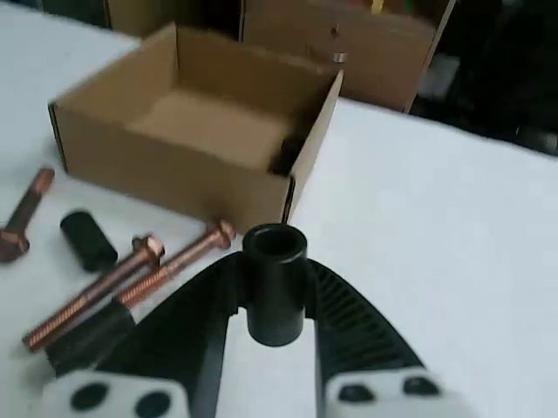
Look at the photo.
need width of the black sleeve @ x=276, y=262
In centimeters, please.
roughly 1.8 centimeters
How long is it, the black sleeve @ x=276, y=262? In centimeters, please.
roughly 4.2 centimeters
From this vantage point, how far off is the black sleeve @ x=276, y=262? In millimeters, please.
roughly 113 millimeters
